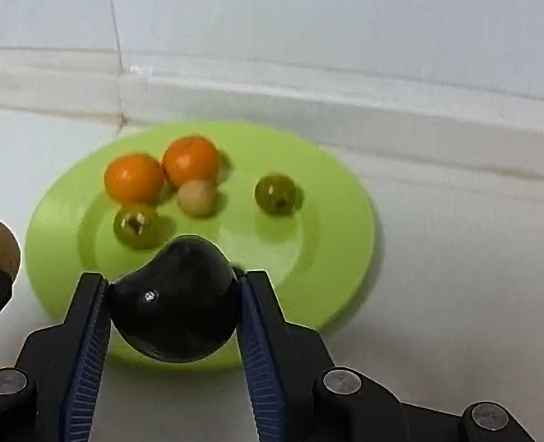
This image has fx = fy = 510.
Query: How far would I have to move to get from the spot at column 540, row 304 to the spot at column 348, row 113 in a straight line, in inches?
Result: 7.9
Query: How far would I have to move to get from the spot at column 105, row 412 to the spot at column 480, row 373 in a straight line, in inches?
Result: 7.8
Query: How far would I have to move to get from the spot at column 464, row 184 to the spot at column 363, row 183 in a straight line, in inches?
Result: 3.2
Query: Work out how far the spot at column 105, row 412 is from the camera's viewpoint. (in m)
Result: 0.233
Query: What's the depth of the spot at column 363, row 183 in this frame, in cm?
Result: 37.4
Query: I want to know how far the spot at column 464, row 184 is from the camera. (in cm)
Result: 37.4
